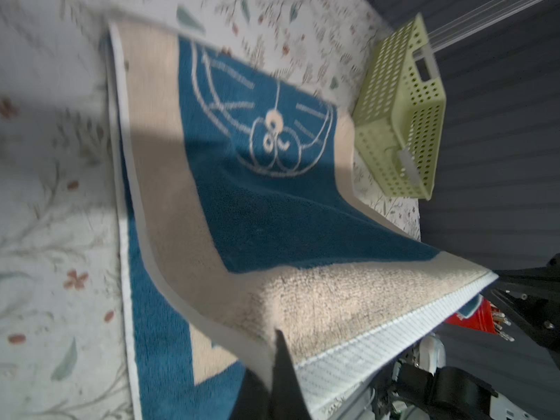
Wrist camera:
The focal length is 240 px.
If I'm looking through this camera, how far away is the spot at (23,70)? 150 mm
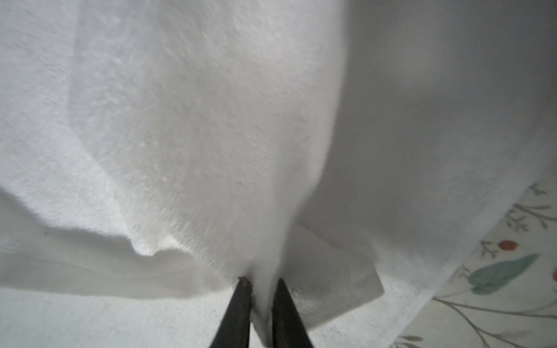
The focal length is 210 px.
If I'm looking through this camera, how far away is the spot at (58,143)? 88 mm
